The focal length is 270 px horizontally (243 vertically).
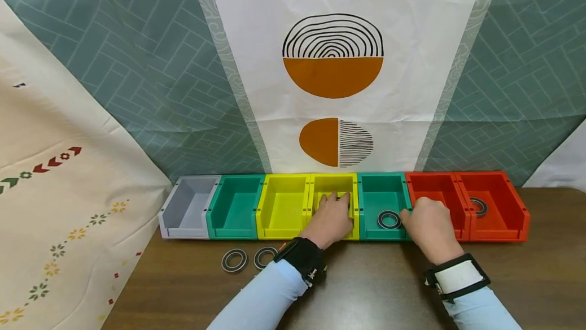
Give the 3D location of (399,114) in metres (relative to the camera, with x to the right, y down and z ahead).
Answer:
(0.189, -0.101, 0.454)

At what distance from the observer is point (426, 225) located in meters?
0.41

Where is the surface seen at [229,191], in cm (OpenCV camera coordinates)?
(-15.1, 7.2, 67.3)

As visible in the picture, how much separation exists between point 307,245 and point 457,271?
0.736 ft

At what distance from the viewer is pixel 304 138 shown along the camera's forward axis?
548mm

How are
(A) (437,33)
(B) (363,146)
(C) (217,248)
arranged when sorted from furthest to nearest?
1. (C) (217,248)
2. (B) (363,146)
3. (A) (437,33)

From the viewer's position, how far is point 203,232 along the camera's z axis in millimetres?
591

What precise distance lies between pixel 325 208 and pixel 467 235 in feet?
0.92

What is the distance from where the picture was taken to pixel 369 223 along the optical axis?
57.7 cm

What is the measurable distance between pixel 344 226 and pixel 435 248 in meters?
0.16

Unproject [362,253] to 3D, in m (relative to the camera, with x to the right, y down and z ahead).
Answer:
(0.143, 0.202, 0.544)

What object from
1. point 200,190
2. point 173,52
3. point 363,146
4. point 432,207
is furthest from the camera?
point 200,190

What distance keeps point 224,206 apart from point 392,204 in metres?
0.40

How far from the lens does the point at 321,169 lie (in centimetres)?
60.5

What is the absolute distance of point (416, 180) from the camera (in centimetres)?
57.6

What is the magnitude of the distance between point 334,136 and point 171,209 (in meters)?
0.41

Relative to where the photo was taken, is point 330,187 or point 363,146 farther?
point 330,187

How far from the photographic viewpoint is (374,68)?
15.56 inches

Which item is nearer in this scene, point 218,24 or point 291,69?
point 218,24

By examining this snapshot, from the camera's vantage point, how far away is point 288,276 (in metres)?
0.41

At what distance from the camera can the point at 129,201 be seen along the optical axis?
609 millimetres

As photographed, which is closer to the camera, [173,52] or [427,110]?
[173,52]

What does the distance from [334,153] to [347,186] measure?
0.369 ft
